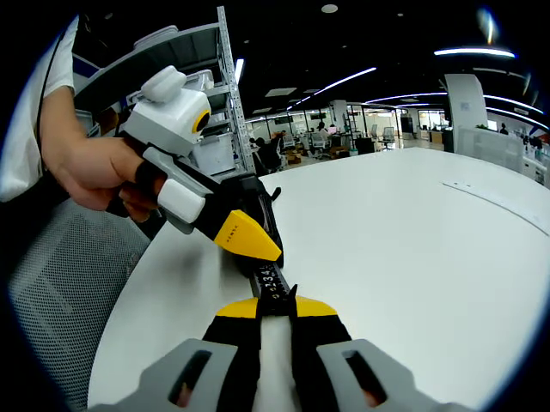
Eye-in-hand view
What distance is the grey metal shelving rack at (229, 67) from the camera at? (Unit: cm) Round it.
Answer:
approx. 77cm
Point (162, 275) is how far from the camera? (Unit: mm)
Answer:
approx. 181mm
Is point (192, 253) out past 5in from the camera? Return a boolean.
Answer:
true
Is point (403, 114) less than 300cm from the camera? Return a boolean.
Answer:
false
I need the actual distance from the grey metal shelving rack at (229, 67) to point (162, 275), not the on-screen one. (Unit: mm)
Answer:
approx. 1095mm
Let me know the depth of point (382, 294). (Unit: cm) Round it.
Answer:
approx. 11cm
